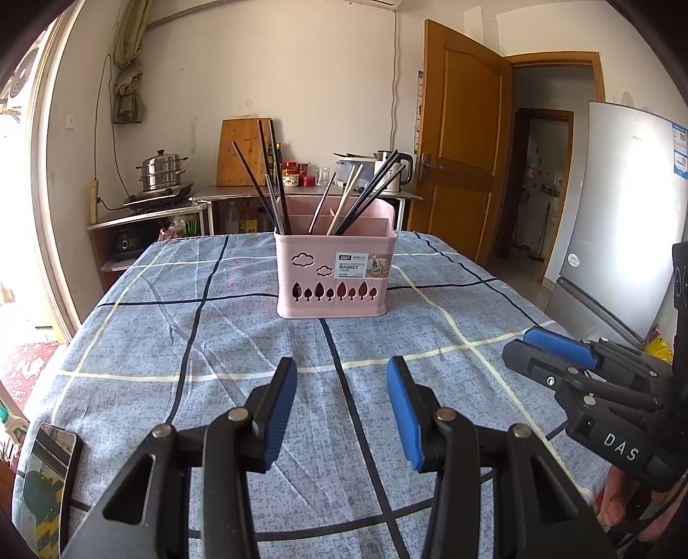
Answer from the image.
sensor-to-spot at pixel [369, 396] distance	23.5 centimeters
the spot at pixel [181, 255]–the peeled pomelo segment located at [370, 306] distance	not in view
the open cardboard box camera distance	can't see any open cardboard box
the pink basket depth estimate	32.4 centimeters
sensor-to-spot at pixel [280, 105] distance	131.0 centimeters
